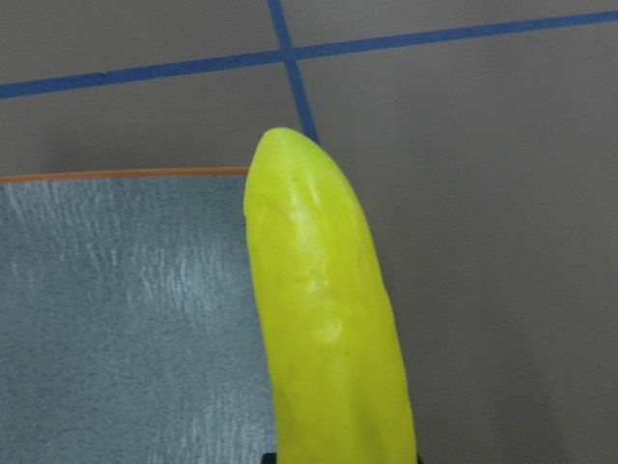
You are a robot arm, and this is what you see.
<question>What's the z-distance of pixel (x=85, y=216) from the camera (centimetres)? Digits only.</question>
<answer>24.0</answer>
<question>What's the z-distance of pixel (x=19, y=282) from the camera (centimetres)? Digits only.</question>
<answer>22.8</answer>
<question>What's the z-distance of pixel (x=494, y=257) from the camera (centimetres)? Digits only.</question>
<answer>35.0</answer>
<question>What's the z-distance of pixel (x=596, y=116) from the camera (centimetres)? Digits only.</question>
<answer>39.1</answer>
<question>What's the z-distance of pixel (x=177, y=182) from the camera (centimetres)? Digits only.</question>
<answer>25.0</answer>
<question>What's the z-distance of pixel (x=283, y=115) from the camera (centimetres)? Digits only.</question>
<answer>33.6</answer>
